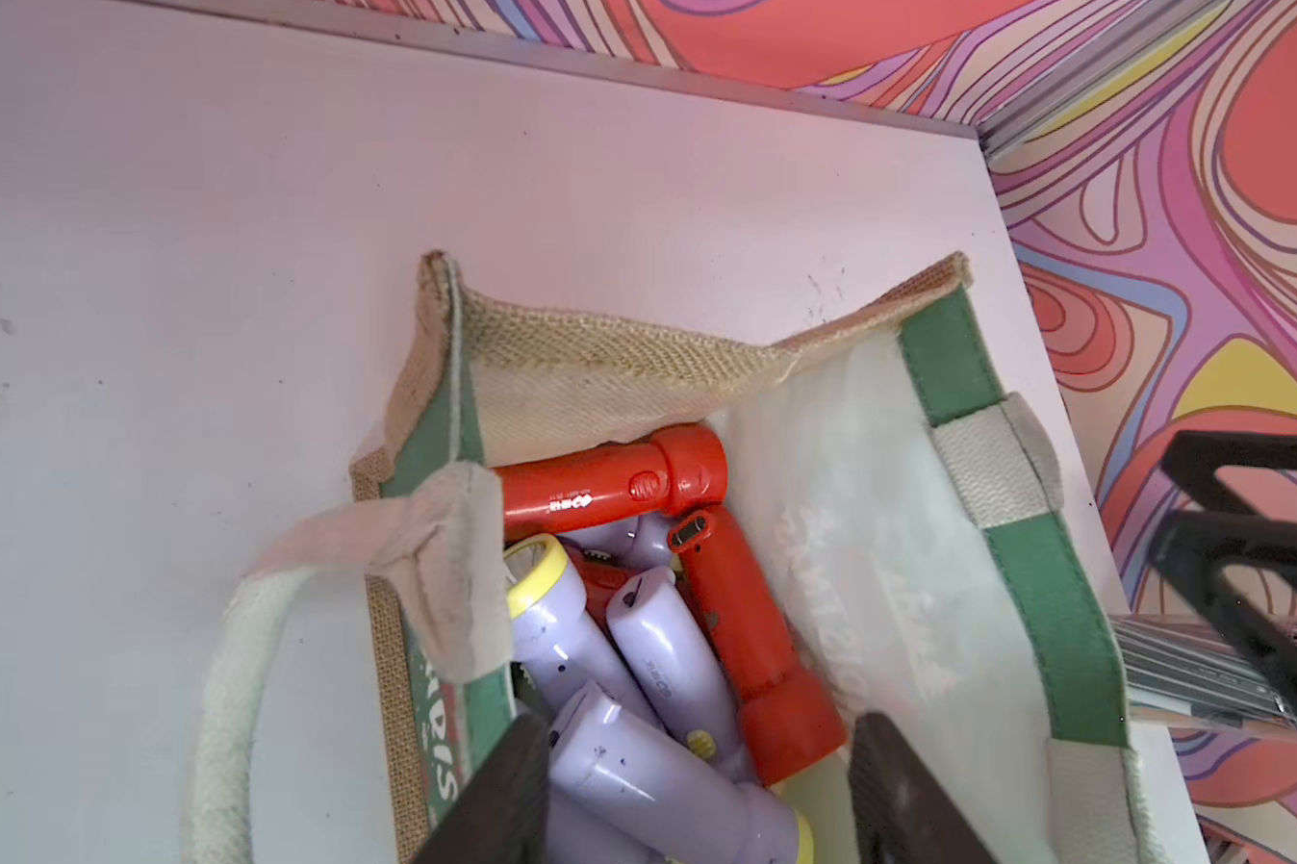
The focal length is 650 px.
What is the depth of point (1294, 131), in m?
0.529
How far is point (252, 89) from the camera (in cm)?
35.5
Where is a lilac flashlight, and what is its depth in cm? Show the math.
Location: (652, 625)
Endpoints: (650, 703), (720, 667)
Apparent span = sqrt((720 - 650)**2 + (703 - 667)**2) = 79 px
Actual span ~ 3.6 cm
Depth = focal length * actual span / apparent span = 650 * 3.6 / 79 = 29.6 cm
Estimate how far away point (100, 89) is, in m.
0.319
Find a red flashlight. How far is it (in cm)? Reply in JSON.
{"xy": [794, 729], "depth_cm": 29.8}
